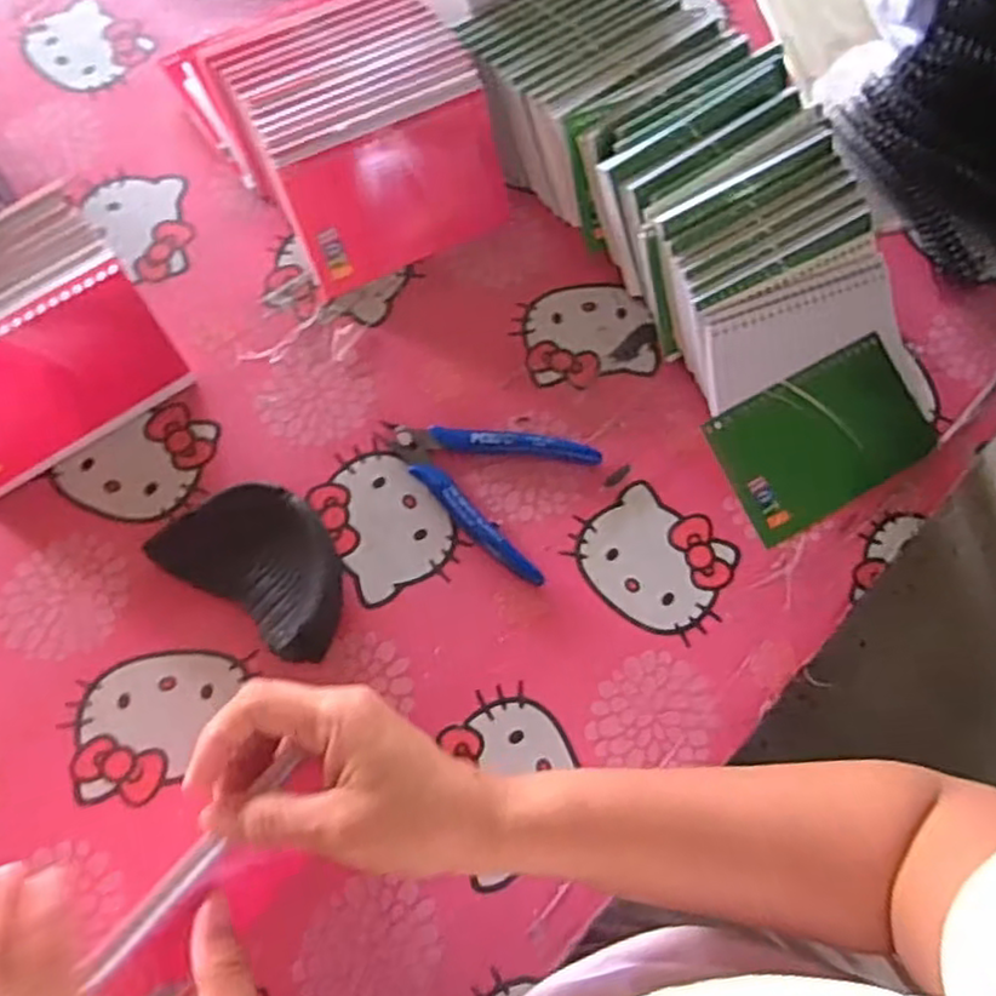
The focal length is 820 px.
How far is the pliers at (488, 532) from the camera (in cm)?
45.6
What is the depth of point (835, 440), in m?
0.475
